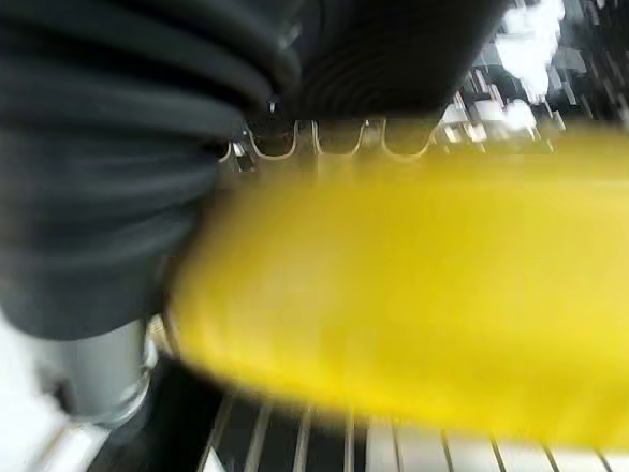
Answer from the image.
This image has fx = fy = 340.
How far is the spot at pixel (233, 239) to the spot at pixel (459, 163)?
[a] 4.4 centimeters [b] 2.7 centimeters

a

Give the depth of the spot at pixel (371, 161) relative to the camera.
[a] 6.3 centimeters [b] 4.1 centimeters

a

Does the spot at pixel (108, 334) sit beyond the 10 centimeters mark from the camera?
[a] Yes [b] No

b

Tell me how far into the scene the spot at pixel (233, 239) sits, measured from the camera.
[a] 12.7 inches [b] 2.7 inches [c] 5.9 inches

b

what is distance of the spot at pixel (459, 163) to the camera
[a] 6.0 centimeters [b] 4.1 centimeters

a

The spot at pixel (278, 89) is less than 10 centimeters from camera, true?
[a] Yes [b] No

a

